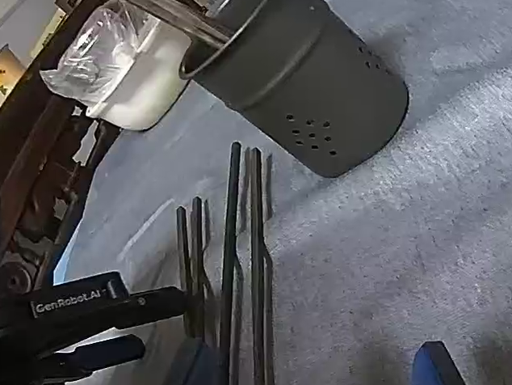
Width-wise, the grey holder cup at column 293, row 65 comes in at 6.8cm.
